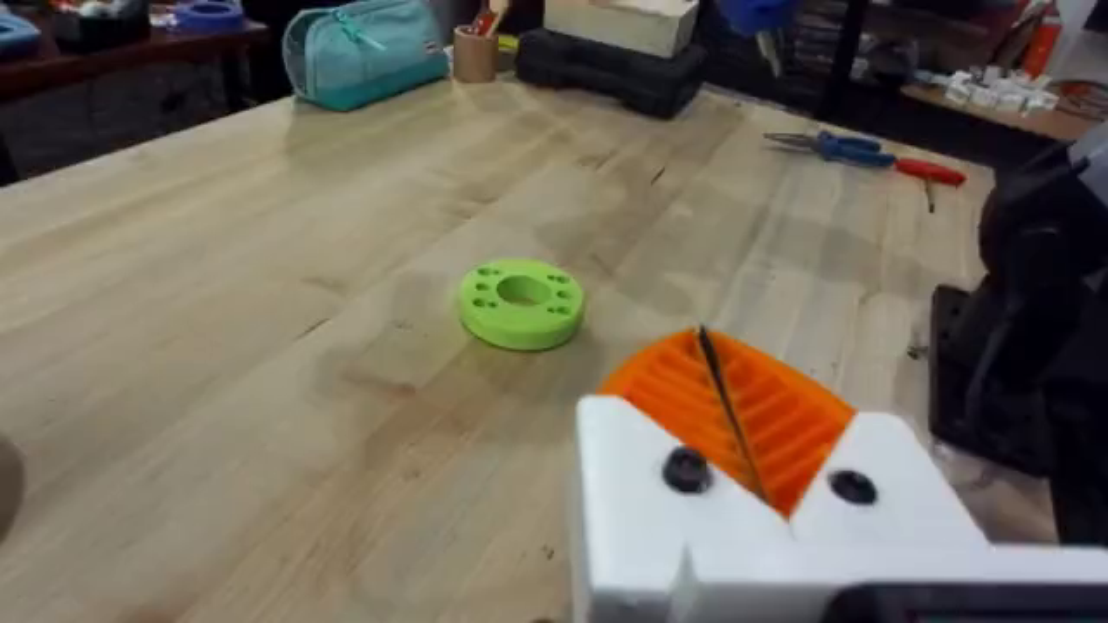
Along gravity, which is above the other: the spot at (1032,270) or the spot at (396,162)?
The spot at (1032,270)

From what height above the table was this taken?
277 mm

